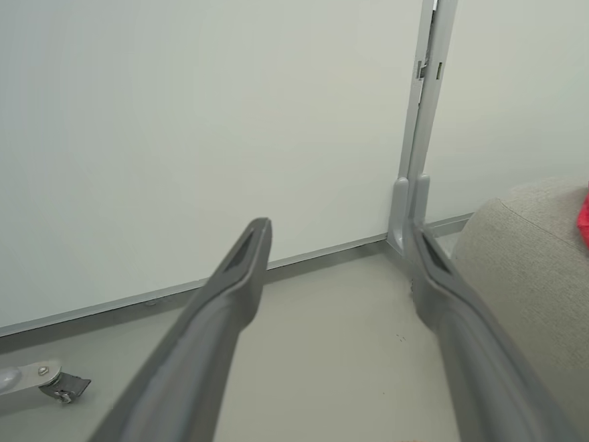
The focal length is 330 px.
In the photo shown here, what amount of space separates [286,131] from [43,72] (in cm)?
36.4

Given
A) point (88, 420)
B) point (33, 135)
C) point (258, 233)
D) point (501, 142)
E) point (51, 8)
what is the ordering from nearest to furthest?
point (258, 233) < point (51, 8) < point (33, 135) < point (88, 420) < point (501, 142)

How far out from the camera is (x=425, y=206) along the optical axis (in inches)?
32.65

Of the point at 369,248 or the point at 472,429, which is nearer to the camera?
the point at 472,429

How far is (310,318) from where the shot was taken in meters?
0.711

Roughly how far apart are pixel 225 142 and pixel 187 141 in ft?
0.206

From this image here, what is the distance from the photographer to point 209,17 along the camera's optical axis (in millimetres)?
486

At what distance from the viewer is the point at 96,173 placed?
54.0 centimetres

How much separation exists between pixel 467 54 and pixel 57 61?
2.445 ft

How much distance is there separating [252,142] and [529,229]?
1.536ft

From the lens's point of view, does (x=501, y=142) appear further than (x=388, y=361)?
Yes

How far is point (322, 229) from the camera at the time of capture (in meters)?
0.761

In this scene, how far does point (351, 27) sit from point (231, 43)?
0.707ft

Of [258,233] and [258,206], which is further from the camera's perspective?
[258,206]

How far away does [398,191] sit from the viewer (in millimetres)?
775

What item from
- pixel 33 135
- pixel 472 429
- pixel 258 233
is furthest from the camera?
pixel 33 135

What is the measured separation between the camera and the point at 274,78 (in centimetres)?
56.2

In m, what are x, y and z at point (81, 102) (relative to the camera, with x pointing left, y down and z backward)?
(0.304, -0.170, -0.487)

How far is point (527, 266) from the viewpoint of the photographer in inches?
16.50

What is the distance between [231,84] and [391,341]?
1.857ft

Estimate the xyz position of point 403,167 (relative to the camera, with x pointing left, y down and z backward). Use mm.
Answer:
(-264, -127, -761)

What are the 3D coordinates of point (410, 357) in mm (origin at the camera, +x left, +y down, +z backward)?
(-226, 266, -619)

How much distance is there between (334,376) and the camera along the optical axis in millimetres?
594
